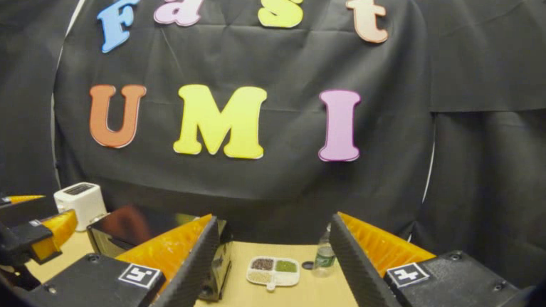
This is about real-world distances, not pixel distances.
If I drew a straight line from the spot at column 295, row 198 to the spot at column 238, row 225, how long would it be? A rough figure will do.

259mm

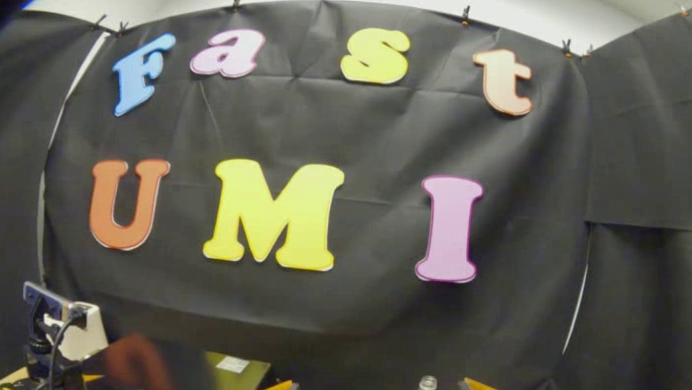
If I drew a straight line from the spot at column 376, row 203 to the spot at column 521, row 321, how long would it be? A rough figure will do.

538mm

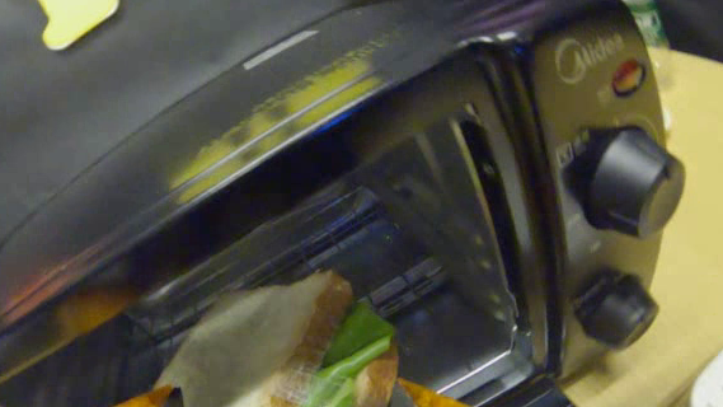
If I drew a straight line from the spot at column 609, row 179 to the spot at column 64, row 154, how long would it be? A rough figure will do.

548mm

